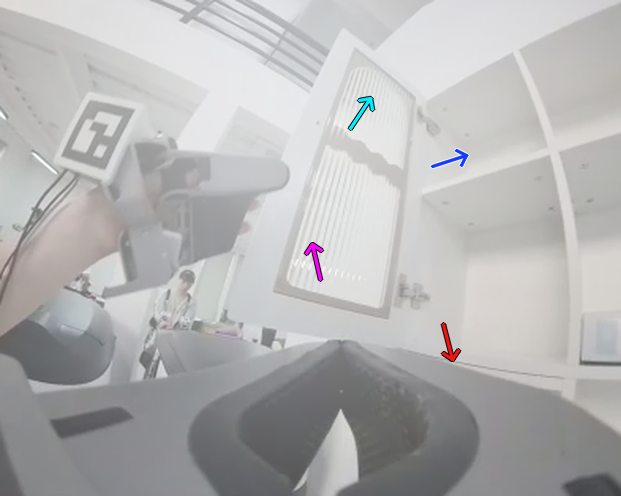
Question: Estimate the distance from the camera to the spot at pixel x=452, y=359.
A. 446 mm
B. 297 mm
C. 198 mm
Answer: B

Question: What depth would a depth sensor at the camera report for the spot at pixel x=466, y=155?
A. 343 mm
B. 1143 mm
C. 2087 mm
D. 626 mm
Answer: D

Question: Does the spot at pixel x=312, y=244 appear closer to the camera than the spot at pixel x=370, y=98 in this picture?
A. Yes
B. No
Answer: A

